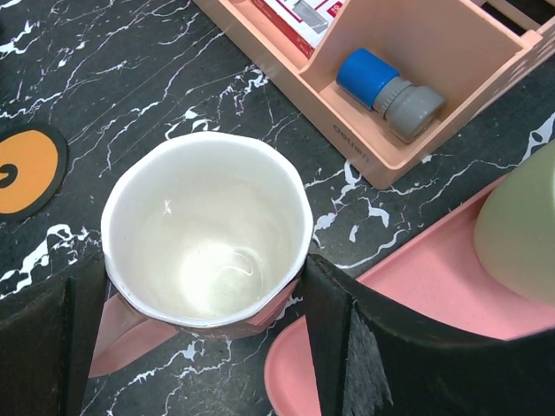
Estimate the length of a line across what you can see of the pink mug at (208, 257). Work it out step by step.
Actual size ≈ 6.7 cm
Opposite edges: (104, 250), (302, 265)
Size in pixels = sqrt((302 - 104)^2 + (265 - 250)^2) = 199 px
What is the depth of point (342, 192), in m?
0.255
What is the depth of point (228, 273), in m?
0.170
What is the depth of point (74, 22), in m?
0.334
